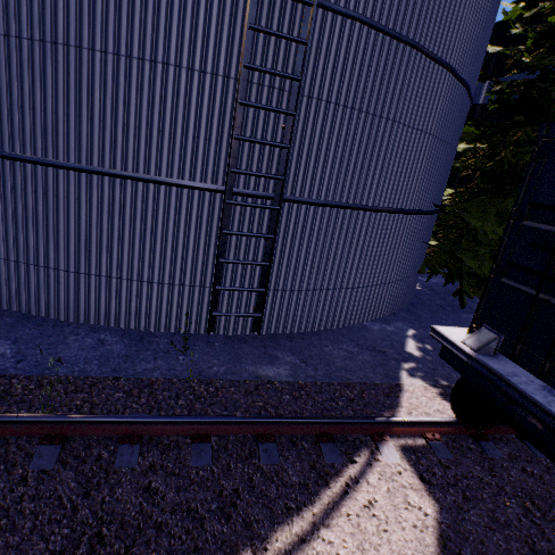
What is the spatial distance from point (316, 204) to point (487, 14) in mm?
6427

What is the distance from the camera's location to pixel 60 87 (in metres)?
5.49

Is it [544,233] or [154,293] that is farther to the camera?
[154,293]

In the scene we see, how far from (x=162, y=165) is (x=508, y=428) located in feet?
21.9

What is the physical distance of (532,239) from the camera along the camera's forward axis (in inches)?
167

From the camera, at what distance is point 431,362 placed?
7658 mm

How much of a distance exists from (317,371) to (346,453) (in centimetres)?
208

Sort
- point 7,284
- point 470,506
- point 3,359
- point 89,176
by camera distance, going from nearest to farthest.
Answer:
point 470,506, point 3,359, point 89,176, point 7,284

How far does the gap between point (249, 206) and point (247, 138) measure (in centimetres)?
108

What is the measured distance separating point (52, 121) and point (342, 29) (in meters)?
4.96

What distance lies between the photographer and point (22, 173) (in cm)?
591

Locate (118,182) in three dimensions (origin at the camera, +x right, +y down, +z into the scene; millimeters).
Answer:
(-2639, -1580, 5963)

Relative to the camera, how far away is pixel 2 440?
12.3 ft

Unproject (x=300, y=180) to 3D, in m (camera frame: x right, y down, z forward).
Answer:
(0.43, -1.80, 6.71)

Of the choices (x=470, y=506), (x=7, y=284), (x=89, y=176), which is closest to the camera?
(x=470, y=506)

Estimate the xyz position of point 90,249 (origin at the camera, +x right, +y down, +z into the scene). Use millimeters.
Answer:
(-3270, -489, 6261)

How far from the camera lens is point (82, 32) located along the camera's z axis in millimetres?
5274

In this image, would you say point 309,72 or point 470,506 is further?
point 309,72

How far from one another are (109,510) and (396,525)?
2.76 metres

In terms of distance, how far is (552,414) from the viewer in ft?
11.1

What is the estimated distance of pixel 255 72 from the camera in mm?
5810

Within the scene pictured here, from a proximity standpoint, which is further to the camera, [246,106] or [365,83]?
[365,83]

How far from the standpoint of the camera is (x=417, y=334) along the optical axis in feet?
29.3
